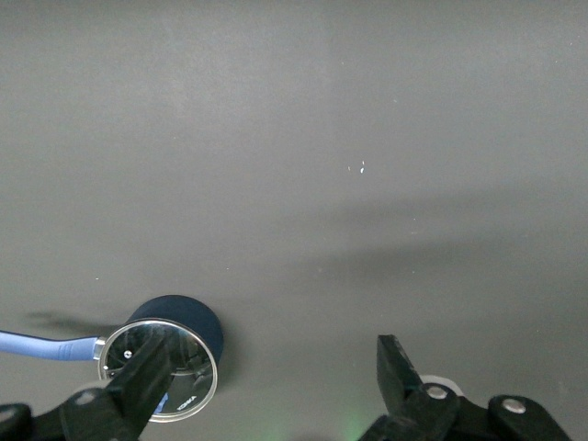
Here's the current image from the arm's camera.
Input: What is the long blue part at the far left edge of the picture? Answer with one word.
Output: Handle
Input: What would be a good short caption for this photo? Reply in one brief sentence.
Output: A robot gripper reaches toward a round, glass-topped item with a blue handle on a plain grey surface.
Input: How far is point [438, 204] from where the picture was taken?
Output: About 0.534 m
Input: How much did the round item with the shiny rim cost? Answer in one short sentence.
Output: The photo gives no way to tell its price.
Input: Depth-wise, which is further back, point [243, 396] or point [424, 116]?
Output: Point [243, 396]
Input: How far away from the viewer does point [322, 189] sit?
Output: About 0.528 m
